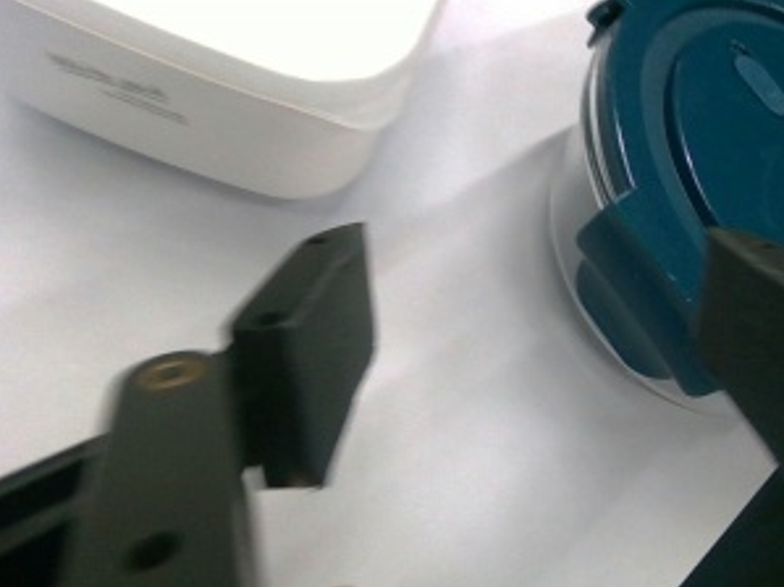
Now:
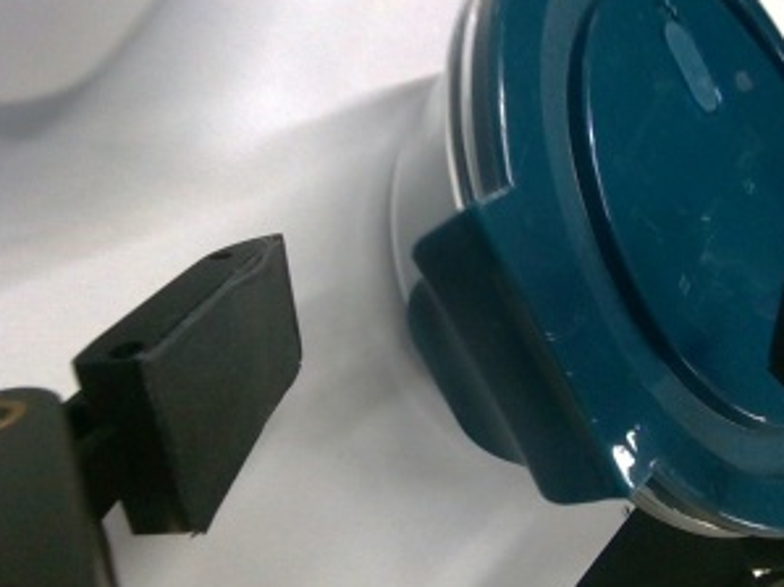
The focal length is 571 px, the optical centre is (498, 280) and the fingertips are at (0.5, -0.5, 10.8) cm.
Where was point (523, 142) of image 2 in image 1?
[637, 161]
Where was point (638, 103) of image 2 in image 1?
[720, 121]
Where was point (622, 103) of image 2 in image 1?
[707, 123]
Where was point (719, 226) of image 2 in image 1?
out of view
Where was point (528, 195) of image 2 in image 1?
[645, 193]
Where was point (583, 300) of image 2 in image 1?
[693, 253]
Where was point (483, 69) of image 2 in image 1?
[605, 118]
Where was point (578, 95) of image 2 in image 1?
[672, 124]
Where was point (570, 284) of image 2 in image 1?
[682, 244]
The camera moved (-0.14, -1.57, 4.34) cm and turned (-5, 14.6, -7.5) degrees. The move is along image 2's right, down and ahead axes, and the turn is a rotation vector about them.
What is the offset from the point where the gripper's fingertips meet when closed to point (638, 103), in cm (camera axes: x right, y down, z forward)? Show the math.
In image 1: (720, 121)
Lens distortion: small
Without the rotation = (720, 121) rotated by (5, -14.6, 7.5) degrees = (589, 99)
Shift in x = 589 - 638 = -49 px
Pixels from centre = 589 - 498 = 91 px
Depth = (focal length * move right - pixels from centre * move ahead) / shift = (571 * (-0.14) - 91 * 4.34) / (-49) = (-79.94 - 394.94) / (-49) = -474.88 / (-49) = 9.7 cm
Right of the camera = (x - centre x) * depth / focal length = (638 - 498) * 9.7 / 571 = 2.4 cm
Down from the camera = (y - centre y) * depth / focal length = (103 - 280) * 9.7 / 571 = -3.0 cm
From the fingertips = (right, down, depth) - fingertips = (2.4, -3.0, 9.7) - (0.5, -0.5, 10.8) = (1.9, -2.5, -1.1) cm
Would the fingertips close on that exact spot? no
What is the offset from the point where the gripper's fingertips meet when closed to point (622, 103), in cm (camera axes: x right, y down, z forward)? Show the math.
In image 1: (707, 123)
Lens distortion: small
Without the rotation = (707, 123) rotated by (5, -14.6, 7.5) degrees = (577, 98)
Shift in x = 577 - 622 = -45 px
Pixels from centre = 577 - 498 = 79 px
Depth = (focal length * move right - pixels from centre * move ahead) / shift = (571 * (-0.14) - 79 * 4.34) / (-45) = (-79.94 - 342.86) / (-45) = -422.8 / (-45) = 9.4 cm
Right of the camera = (x - centre x) * depth / focal length = (622 - 498) * 9.4 / 571 = 2.0 cm
Down from the camera = (y - centre y) * depth / focal length = (103 - 280) * 9.4 / 571 = -2.9 cm
From the fingertips = (right, down, depth) - fingertips = (2.0, -2.9, 9.4) - (0.5, -0.5, 10.8) = (1.5, -2.4, -1.4) cm
Would the fingertips close on that exact spot? no
